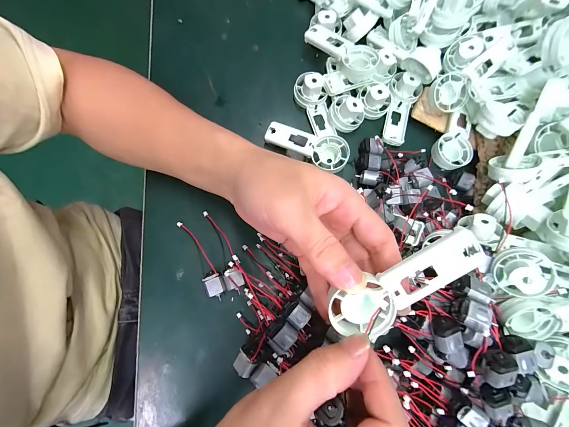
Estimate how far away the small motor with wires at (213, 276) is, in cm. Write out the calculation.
Edges: (182, 222), (215, 296)
True size ≈ 8.3 cm
Apparent size = √((215 − 182)² + (296 − 222)²) = 81 px
Focal length ≈ 260 px
Distance from the camera = focal length × true size ÷ apparent size = 260 × 8.3 ÷ 81 = 26.6 cm
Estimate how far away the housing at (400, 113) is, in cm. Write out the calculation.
Edges: (410, 72), (386, 143)
True size ≈ 8.8 cm
Apparent size = √((410 − 386)² + (143 − 72)²) = 75 px
Distance from the camera = focal length × true size ÷ apparent size = 260 × 8.8 ÷ 75 = 30.5 cm
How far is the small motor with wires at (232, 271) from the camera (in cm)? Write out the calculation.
Edges: (207, 212), (231, 290)
True size ≈ 8.3 cm
Apparent size = √((231 − 207)² + (290 − 212)²) = 82 px
Distance from the camera = focal length × true size ÷ apparent size = 260 × 8.3 ÷ 82 = 26.3 cm
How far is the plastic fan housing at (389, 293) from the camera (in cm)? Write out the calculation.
Edges: (334, 329), (477, 240)
True size ≈ 10.5 cm
Apparent size = √((477 − 334)² + (329 − 240)²) = 168 px
Distance from the camera = focal length × true size ÷ apparent size = 260 × 10.5 ÷ 168 = 16.2 cm
